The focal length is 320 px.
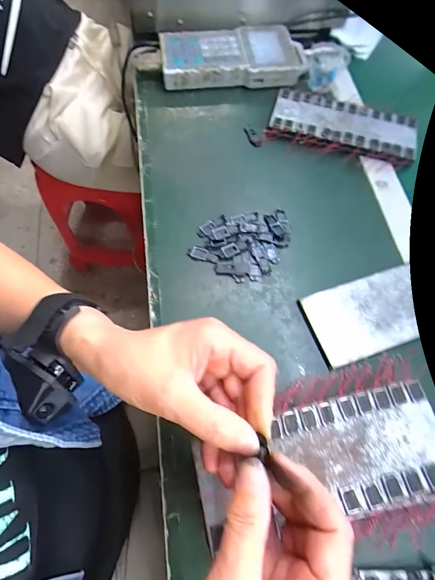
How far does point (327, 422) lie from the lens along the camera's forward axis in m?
0.26

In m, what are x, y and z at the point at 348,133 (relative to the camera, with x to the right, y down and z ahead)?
(0.179, -0.215, 0.433)

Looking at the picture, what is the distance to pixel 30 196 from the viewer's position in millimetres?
1240

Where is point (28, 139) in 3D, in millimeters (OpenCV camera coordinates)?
(-393, -312, 656)

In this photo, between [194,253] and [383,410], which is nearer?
[383,410]

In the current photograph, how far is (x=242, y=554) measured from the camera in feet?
0.50

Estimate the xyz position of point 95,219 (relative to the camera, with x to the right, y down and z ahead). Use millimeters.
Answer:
(-463, -270, 1203)

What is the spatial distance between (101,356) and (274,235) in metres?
0.25

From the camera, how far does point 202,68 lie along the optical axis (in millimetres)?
465

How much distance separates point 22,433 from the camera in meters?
0.17

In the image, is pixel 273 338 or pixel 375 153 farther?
pixel 375 153

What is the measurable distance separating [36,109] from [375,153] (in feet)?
1.97

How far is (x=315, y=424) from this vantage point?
0.844ft

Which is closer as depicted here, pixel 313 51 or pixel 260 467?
pixel 260 467

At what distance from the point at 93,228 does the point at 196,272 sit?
1003 millimetres

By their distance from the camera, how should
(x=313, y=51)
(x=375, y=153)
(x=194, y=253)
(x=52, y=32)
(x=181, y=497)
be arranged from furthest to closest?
(x=52, y=32) → (x=313, y=51) → (x=375, y=153) → (x=194, y=253) → (x=181, y=497)

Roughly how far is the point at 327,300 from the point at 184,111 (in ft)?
1.11

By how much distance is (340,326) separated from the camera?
33.9 centimetres

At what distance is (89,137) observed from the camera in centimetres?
62.0

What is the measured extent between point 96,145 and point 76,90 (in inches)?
4.47

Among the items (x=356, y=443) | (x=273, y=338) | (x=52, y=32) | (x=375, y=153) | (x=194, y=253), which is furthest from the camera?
(x=52, y=32)

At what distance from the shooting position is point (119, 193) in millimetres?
746

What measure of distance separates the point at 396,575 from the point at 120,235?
4.019 feet
